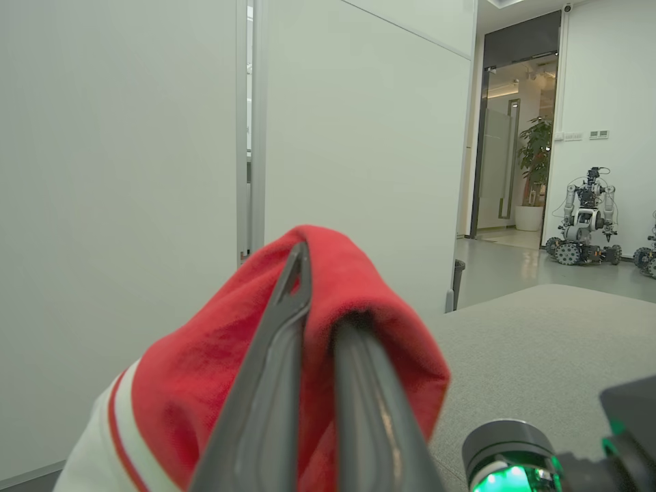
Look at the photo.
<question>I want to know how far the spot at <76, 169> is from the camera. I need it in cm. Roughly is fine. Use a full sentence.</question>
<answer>The z-distance from the camera to the spot at <76, 169> is 62 centimeters.</answer>
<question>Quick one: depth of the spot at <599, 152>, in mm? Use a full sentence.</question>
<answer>Seen from the camera, the spot at <599, 152> lies at a depth of 3650 millimeters.</answer>
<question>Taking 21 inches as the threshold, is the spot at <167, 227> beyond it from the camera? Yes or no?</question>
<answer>yes</answer>
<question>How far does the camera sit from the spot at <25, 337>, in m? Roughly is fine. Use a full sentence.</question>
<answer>Seen from the camera, the spot at <25, 337> lies at a depth of 0.61 meters.</answer>
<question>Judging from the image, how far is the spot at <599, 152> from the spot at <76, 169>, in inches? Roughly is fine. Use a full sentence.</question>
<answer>The spot at <599, 152> and the spot at <76, 169> are 184 inches apart.</answer>
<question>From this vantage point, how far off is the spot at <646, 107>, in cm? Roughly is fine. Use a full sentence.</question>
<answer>Relative to the camera, the spot at <646, 107> sits at a depth of 330 centimeters.</answer>
